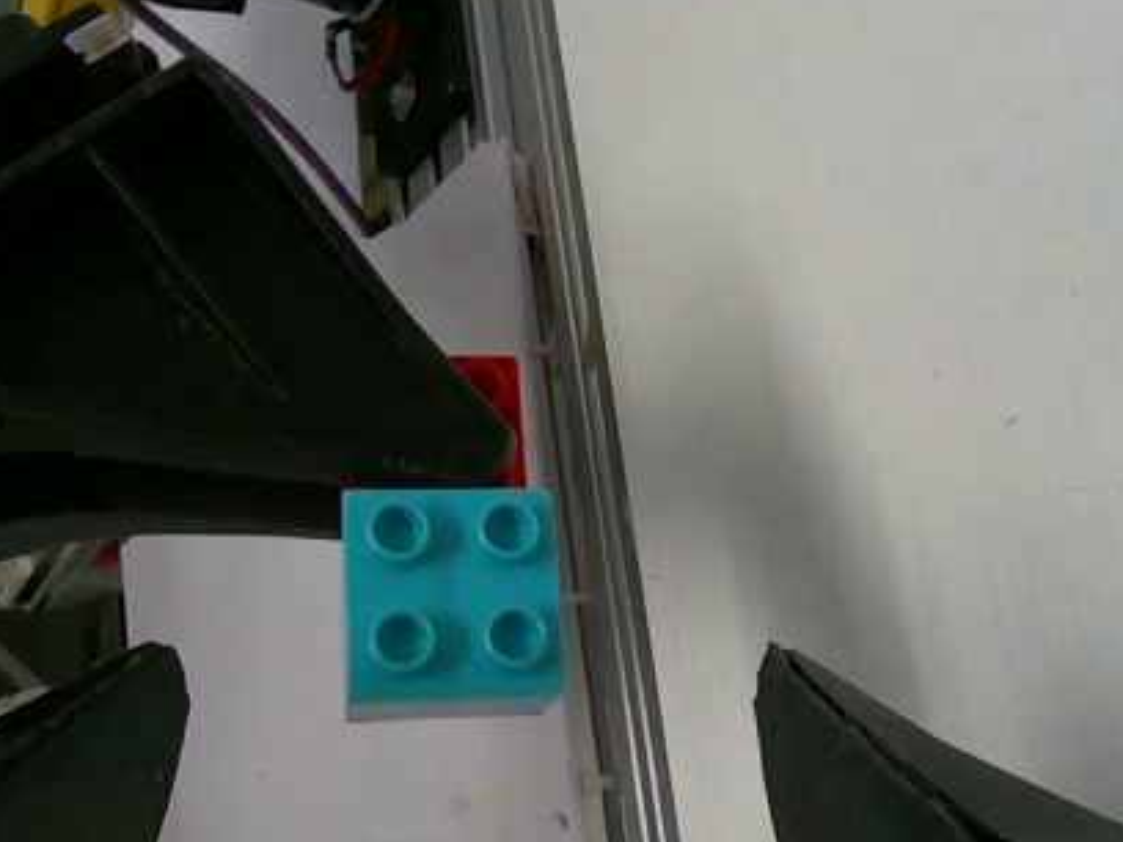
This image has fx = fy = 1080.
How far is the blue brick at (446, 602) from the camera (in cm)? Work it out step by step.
Actual span ~ 3.0 cm
Opposite edges: (348, 605), (560, 600)
Apparent span = sqrt((560 - 348)**2 + (605 - 600)**2) = 212 px
Distance = focal length * actual span / apparent span = 1080 * 3.0 / 212 = 15.3 cm
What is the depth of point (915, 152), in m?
0.26
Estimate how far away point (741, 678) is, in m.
0.31
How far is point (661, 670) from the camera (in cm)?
33.9
